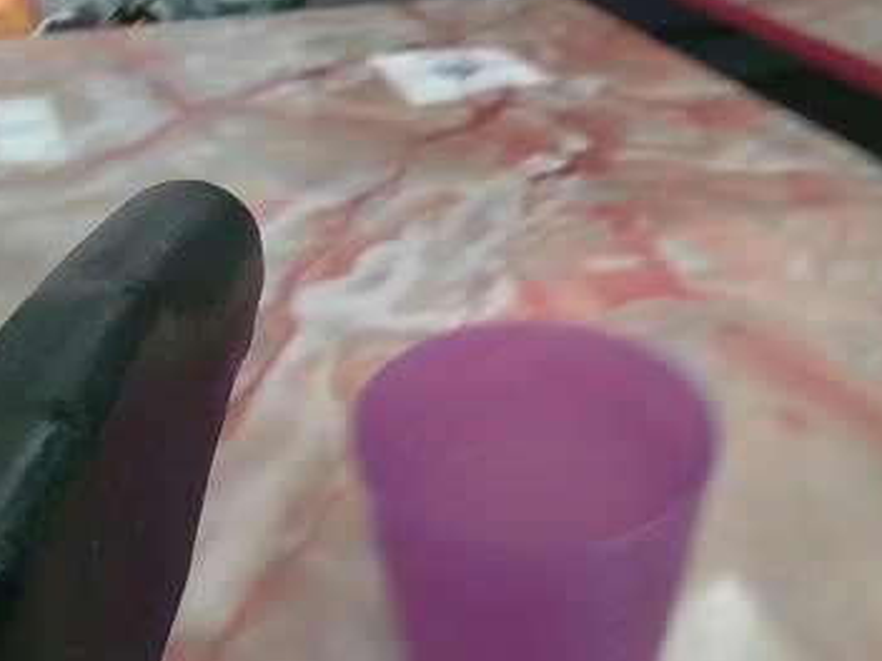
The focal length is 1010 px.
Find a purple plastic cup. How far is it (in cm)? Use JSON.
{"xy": [537, 451], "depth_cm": 22.4}
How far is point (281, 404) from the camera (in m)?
0.35
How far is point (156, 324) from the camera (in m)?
0.08
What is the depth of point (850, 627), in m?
0.27
